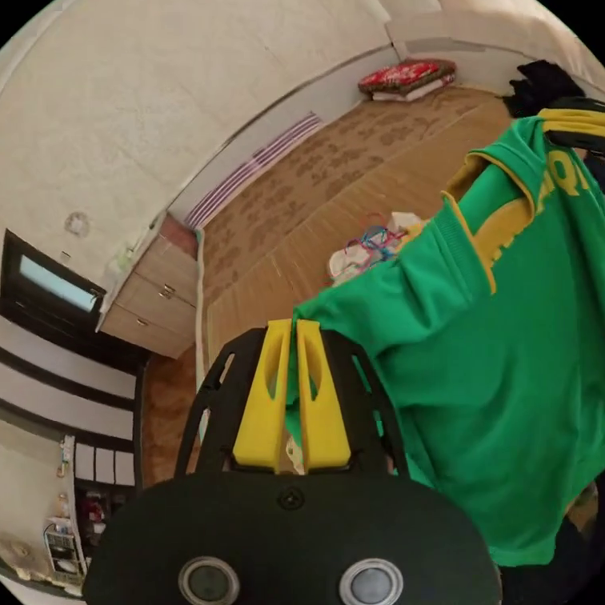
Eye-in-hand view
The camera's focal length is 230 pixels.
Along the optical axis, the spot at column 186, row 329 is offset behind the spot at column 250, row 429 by 6 ft.
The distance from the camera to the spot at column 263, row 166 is 5 ft.
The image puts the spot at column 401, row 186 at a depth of 2 ft.
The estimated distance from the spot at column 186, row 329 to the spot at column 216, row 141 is 5 ft.
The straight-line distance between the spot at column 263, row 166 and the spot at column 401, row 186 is 4 ft.
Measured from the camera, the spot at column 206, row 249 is 4 ft away.
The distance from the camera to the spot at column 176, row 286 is 5 ft.
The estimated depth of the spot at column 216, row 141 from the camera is 4 ft.
